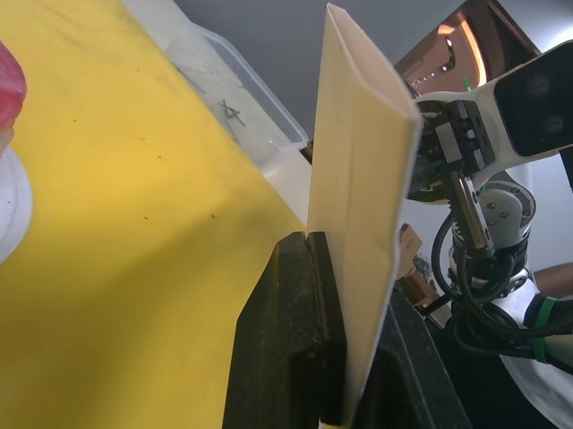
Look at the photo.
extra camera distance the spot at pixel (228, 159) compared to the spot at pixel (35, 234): 21.1 cm.
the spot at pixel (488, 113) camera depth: 18.4 cm.
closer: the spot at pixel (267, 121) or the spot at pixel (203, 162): The spot at pixel (203, 162).
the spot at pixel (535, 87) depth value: 16.8 cm.
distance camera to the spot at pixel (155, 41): 45.4 cm.
